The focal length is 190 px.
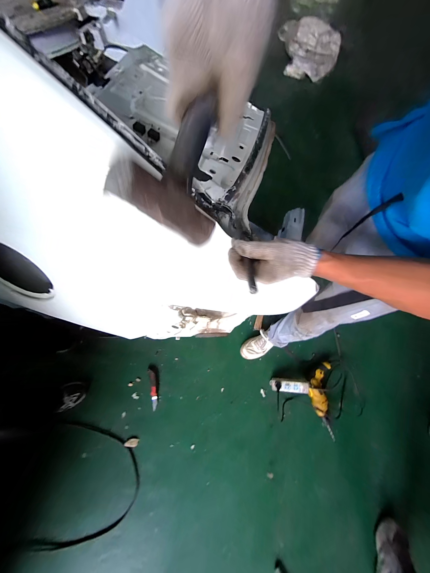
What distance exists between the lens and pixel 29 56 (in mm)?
248

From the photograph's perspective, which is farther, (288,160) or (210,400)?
(288,160)

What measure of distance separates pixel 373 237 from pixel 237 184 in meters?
0.337

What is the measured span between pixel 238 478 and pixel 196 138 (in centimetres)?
124.7

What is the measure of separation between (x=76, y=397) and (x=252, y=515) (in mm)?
989

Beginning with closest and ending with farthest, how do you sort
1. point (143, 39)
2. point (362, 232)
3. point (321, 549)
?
point (362, 232), point (321, 549), point (143, 39)

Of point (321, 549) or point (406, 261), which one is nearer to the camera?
point (406, 261)

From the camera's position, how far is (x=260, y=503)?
34.51 inches

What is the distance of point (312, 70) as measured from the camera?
182.5cm

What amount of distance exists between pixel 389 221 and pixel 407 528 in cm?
142.6

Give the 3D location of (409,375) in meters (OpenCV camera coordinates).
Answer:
(1.047, 0.476, 0.998)

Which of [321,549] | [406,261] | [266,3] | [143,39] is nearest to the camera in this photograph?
[266,3]

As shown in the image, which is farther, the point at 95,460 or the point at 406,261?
the point at 95,460

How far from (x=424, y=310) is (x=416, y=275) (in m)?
0.050

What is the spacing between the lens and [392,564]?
0.801 m

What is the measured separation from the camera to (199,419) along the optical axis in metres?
0.902

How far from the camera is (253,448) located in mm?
920

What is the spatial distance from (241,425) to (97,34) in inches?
107.59

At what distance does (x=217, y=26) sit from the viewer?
13.4 centimetres

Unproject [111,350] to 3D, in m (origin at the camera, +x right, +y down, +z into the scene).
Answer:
(-0.550, 0.338, 0.984)

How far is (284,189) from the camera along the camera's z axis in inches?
61.24

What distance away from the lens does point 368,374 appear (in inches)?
40.31

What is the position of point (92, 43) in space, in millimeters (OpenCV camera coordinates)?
(-903, -1793, 1371)
